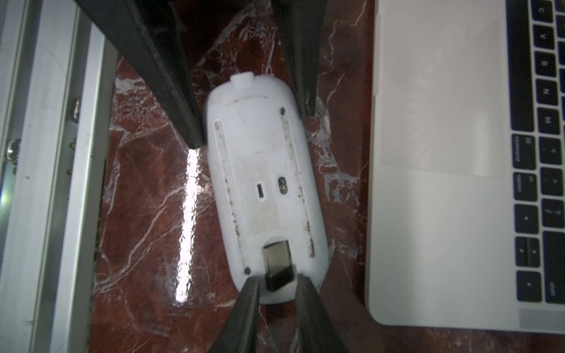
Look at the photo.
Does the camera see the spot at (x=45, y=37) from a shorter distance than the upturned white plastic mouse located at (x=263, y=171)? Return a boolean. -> False
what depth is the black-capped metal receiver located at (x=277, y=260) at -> 9.6 cm
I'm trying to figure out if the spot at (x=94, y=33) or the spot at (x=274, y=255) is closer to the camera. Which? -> The spot at (x=274, y=255)
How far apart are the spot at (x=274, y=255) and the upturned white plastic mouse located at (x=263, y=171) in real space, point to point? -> 3.8 cm
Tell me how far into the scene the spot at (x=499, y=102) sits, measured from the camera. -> 13.1 cm
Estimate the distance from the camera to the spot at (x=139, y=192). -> 11.9 cm
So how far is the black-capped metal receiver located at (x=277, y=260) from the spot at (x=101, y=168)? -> 11.6 cm
